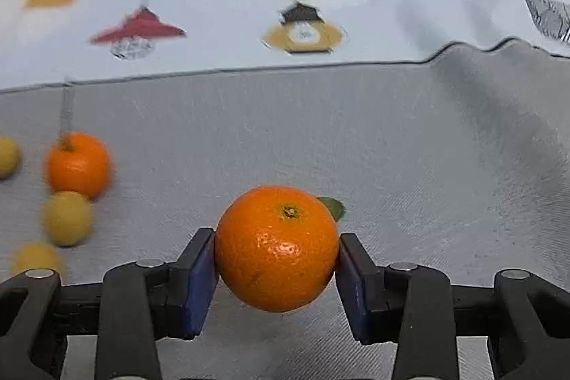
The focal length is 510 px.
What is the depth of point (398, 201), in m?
0.26
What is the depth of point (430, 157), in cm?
27.8
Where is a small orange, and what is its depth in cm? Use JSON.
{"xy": [78, 163], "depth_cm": 25.2}
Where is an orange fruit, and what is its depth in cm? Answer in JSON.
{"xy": [277, 240], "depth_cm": 12.3}
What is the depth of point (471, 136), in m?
0.29
